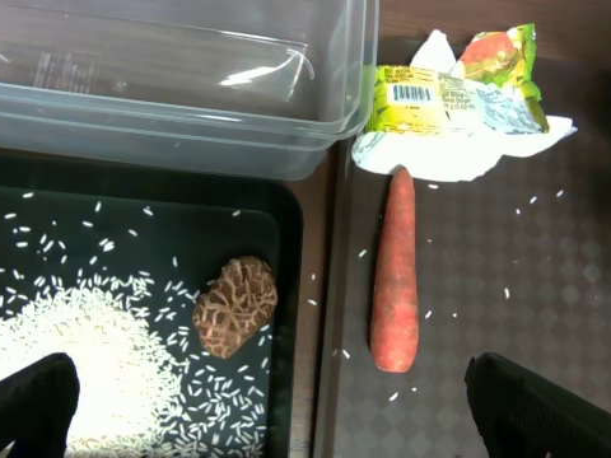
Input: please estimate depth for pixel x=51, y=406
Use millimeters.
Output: 81 millimeters
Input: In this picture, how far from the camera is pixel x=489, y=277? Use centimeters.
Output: 29.8 centimeters
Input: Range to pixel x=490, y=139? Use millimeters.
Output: 292 millimeters
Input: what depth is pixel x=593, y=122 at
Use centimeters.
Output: 34.1 centimeters
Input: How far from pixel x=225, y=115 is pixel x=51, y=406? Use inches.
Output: 5.7 inches
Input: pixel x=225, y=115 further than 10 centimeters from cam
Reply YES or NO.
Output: YES
